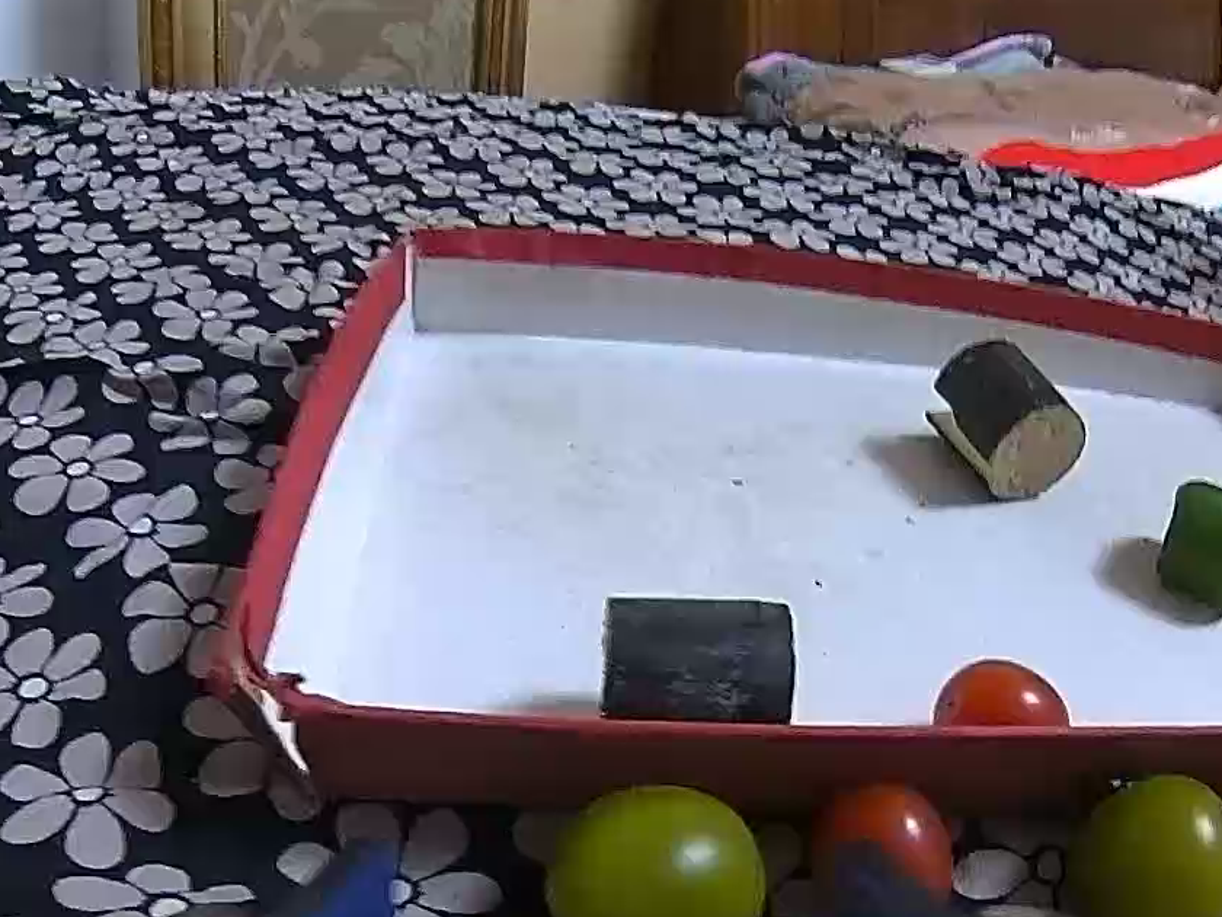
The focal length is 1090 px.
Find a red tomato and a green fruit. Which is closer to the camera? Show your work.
Red tomato: pixel (985, 690), depth ~ 20.4 cm
Green fruit: pixel (653, 888), depth ~ 16.0 cm
Compare the depths: 16.0 < 20.4
Answer: green fruit
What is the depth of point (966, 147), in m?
1.001
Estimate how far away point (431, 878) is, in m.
0.187
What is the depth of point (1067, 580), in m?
0.269
